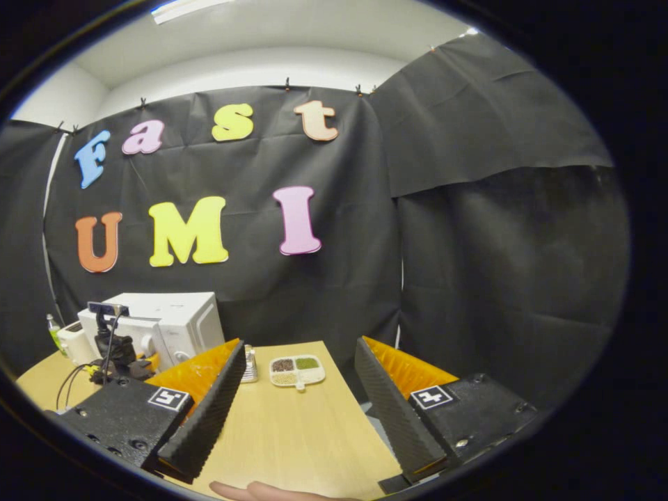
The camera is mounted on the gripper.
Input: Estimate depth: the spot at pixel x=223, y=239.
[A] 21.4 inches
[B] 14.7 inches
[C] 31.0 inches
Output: C
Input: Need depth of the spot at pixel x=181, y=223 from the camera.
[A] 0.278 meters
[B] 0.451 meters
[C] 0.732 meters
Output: C
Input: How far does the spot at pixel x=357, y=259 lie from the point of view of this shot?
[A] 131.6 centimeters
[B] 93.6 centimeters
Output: B
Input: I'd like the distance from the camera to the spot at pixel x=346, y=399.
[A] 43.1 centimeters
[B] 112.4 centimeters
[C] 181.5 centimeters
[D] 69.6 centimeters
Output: A
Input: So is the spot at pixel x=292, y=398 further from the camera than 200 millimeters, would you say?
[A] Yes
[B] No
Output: A
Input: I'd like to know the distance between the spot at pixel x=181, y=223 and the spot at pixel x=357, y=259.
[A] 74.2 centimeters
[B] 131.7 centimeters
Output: A
